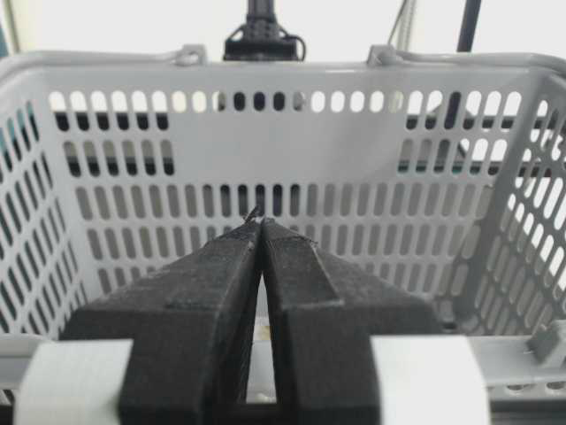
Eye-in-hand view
**Question:** Estimate depth: the spot at pixel [137, 37]. (Unit: cm) Just the number.
**Answer:** 115.6

**Question:** distance the spot at pixel [523, 42] and the spot at pixel [29, 23]
(Unit: cm) Just the number.
**Answer:** 102.2

**Question:** How far back from the lens is the spot at pixel [352, 29], in cm? Just the number.
**Answer:** 111.4

**Question:** Could you estimate how far the spot at pixel [354, 17] is from the camera, in cm? Just the number.
**Answer:** 110.1

**Question:** Between the spot at pixel [551, 43] and the spot at pixel [137, 37], what's the distance, in cm? Just the number.
**Answer:** 86.2

**Question:** need distance the spot at pixel [376, 24] to the spot at pixel [352, 29]
(Unit: cm) Just the number.
**Answer:** 4.8

**Question:** distance camera the spot at pixel [551, 43]
(Unit: cm) Just the number.
**Answer:** 117.1

**Question:** please estimate depth for the spot at pixel [376, 24]
(Unit: cm) Just the number.
**Answer:** 110.9

